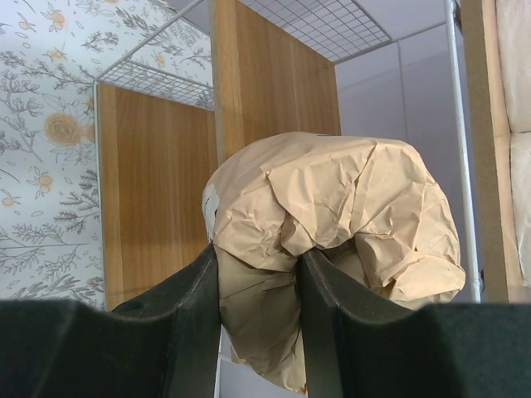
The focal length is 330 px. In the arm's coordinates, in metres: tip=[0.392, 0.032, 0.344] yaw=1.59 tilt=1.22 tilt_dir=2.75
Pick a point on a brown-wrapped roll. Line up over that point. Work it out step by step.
Brown-wrapped roll: at (332, 199)
Spot straight below the gripper: (262, 244)
Gap right in the image ≈ -0.010 m (measured parallel to the ground, though from here the point appears right of the landing spot)
Gap up in the image ≈ 0.015 m
Image right, in the arm's axes = (cos(yaw), sin(yaw)) = (cos(1.59), sin(1.59)) = (-0.019, 1.000)
Image up, in the arm's axes = (-sin(yaw), cos(yaw)) = (-1.000, -0.019)
Move = gap right × image right + gap up × image up = -0.010 × (-0.019, 1.000) + 0.015 × (-1.000, -0.019) = (-0.015, -0.010) m
Target = tip + move = (0.392, 0.032) + (-0.015, -0.010) = (0.377, 0.022) m
Length of the move = √((-0.015)² + (-0.010)²) = 0.018 m
Already lined up (within 0.02 m)? 0.018 < 0.02, so yes
